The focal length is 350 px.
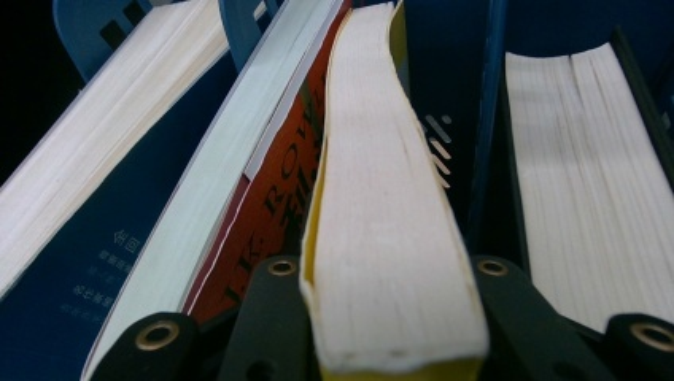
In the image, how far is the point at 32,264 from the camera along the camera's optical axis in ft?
0.30

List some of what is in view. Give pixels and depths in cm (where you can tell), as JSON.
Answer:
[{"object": "blue book", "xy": [88, 246], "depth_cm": 10.5}, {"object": "orange-red book", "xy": [266, 207]}, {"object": "yellow-covered book", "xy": [382, 199]}]

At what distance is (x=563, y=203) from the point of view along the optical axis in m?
0.10

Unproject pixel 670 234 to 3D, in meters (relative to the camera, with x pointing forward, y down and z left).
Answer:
(0.088, 0.011, -0.085)

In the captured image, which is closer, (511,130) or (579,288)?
(579,288)

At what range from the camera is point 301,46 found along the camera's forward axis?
0.378 feet

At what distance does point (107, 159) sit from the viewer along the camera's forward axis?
0.11m

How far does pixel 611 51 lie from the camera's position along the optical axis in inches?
5.05

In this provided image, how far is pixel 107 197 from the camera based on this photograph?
0.11 metres

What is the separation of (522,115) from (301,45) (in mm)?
81

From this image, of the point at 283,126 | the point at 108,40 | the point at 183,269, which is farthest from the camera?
the point at 108,40

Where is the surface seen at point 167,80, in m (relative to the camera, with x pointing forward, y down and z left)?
(0.130, -0.042, 0.064)

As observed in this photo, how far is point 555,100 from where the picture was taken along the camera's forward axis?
0.12 meters

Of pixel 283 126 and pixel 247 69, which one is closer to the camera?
pixel 283 126

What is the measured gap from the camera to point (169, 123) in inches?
4.75

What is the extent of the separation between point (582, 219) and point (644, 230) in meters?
0.01

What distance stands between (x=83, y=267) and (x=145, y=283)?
54mm

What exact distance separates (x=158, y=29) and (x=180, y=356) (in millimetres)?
157
